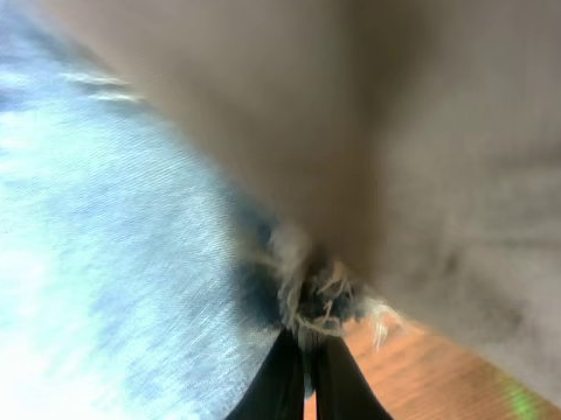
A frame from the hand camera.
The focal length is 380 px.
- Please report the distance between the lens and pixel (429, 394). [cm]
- 16.0 cm
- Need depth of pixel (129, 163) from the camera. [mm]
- 115 mm
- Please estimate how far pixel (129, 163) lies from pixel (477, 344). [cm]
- 13.6 cm
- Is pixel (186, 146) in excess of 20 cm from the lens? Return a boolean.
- false
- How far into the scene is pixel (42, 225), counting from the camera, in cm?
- 13.1 cm
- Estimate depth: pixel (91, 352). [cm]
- 15.4 cm
